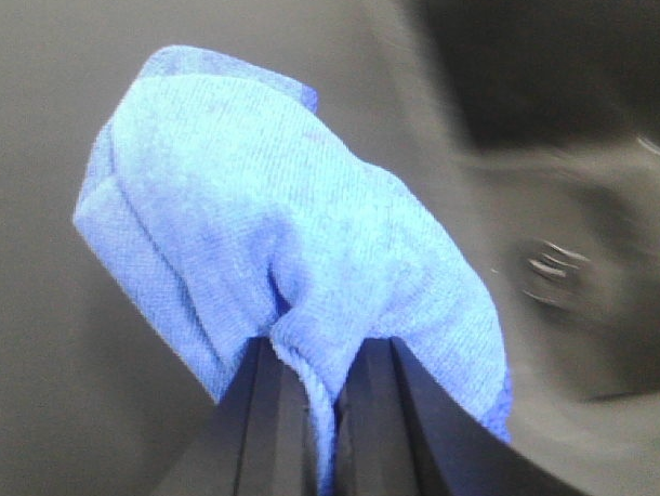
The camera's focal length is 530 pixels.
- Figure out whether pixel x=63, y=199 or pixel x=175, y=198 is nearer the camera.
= pixel x=175, y=198
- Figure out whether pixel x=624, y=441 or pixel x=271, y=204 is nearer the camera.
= pixel x=271, y=204
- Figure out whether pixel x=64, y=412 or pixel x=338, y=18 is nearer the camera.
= pixel x=64, y=412
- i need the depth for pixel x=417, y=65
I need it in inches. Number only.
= 18.8
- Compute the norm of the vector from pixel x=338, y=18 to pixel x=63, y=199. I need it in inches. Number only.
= 11.4
